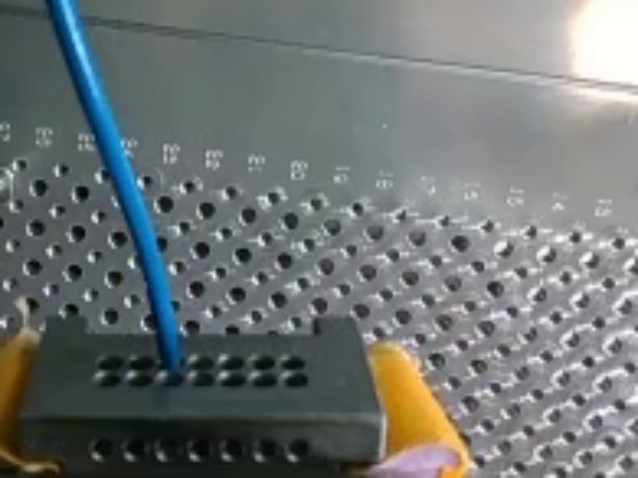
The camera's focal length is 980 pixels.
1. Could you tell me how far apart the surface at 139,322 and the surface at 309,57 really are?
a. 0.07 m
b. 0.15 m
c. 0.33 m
b
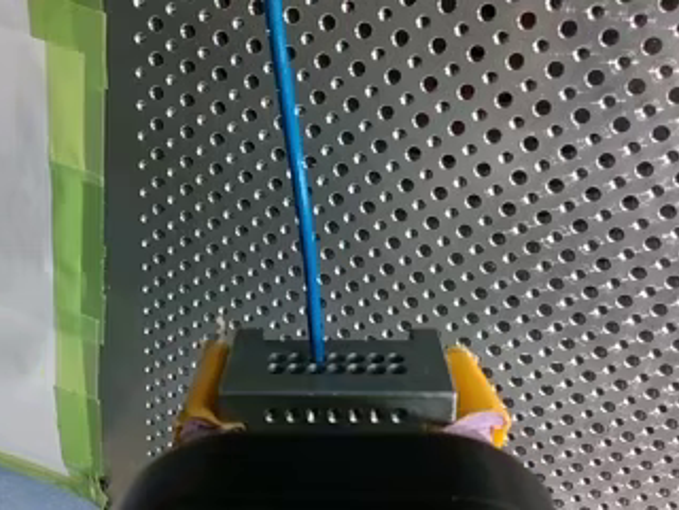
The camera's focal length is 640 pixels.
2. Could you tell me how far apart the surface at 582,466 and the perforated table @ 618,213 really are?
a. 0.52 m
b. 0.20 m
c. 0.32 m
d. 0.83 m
b
